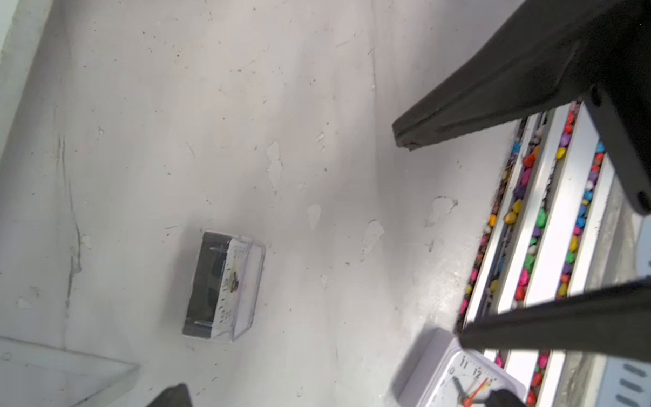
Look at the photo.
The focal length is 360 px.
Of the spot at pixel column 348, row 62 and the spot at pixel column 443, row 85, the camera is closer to the spot at pixel column 443, row 85.
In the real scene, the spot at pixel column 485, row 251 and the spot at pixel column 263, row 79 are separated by twenty-two centimetres, point to point.
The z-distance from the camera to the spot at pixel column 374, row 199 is twenty-eight centimetres.
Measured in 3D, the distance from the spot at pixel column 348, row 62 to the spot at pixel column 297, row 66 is four centimetres.
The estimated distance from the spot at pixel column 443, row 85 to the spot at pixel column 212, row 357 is twenty-three centimetres.
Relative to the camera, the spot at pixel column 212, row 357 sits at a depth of twenty-six centimetres.
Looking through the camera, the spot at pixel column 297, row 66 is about twenty-nine centimetres away.
